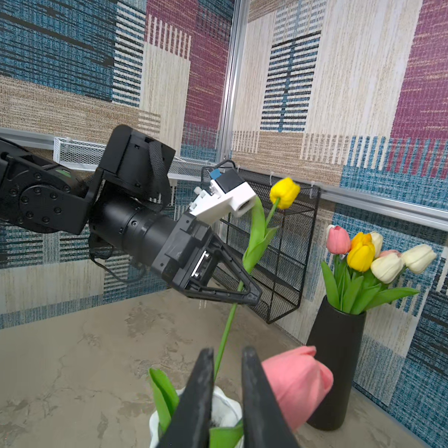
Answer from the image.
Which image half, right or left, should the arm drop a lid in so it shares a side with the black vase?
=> Right.
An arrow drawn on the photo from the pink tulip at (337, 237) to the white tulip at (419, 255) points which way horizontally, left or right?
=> Right.
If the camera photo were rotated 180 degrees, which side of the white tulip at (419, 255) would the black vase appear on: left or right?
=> Right.
